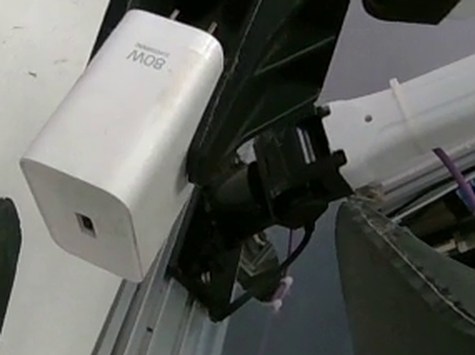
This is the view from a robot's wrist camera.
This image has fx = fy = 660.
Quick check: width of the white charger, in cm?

3.6 centimeters

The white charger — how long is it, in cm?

7.0 centimeters

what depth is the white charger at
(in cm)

15.4 centimeters

